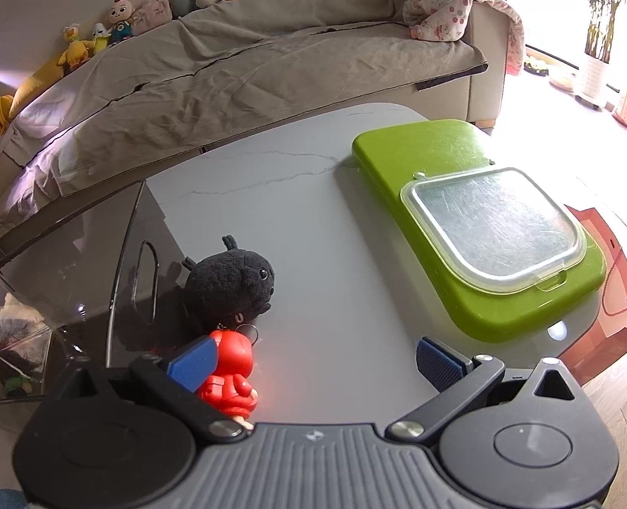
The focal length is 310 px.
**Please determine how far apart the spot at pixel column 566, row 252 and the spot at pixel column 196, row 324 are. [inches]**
approx 14.9in

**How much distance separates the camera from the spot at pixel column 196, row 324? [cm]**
The camera is 26.1cm from the spot at pixel column 196, row 324.

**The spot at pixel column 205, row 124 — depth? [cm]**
About 86.9cm from the camera.

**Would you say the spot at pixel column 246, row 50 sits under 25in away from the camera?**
No.

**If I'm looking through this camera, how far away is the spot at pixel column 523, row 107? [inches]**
54.5in from the camera.

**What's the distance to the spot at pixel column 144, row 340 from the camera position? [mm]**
Maybe 184mm.

